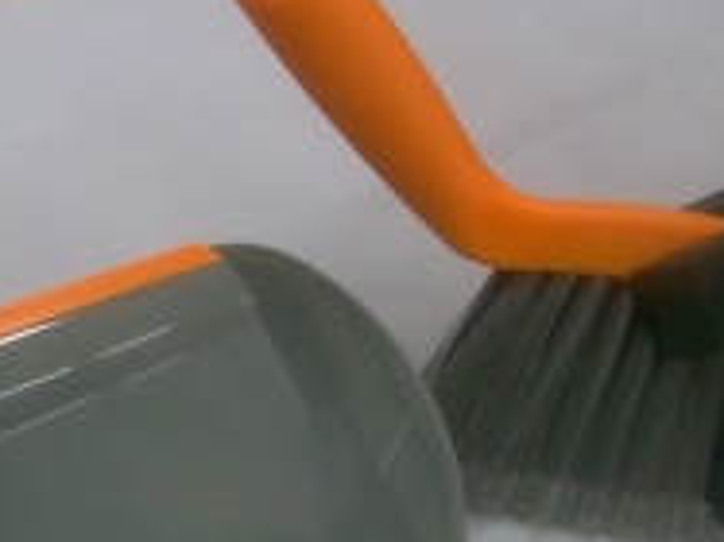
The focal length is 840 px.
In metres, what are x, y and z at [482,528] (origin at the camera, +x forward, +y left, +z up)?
(0.206, -0.028, -0.062)

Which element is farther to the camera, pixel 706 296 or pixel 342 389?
pixel 342 389

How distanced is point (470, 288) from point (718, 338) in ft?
0.325

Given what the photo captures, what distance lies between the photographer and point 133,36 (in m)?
0.368

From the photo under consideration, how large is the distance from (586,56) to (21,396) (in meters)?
0.348

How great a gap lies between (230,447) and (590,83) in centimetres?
29.3

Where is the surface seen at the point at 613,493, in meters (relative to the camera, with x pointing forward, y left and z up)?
(0.218, -0.062, -0.056)

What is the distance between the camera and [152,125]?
0.316m

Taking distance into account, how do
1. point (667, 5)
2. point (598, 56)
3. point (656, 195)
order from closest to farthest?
point (656, 195) → point (598, 56) → point (667, 5)

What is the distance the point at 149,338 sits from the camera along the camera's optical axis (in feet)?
0.738

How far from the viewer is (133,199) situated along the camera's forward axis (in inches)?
10.93

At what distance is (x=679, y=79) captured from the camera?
0.448 meters

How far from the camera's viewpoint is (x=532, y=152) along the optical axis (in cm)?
35.8

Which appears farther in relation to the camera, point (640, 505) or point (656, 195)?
point (656, 195)

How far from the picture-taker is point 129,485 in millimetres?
190

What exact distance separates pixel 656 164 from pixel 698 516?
188 millimetres

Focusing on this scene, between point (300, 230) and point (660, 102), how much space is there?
222mm

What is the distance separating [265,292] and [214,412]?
0.042 meters

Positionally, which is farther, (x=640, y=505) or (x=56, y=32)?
(x=56, y=32)

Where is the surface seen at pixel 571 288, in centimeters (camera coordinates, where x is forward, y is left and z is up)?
(20.6, -4.8, -0.4)

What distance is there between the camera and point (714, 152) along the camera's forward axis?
0.390m

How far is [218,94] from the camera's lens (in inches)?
13.50

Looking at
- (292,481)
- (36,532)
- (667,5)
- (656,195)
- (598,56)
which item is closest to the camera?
(36,532)
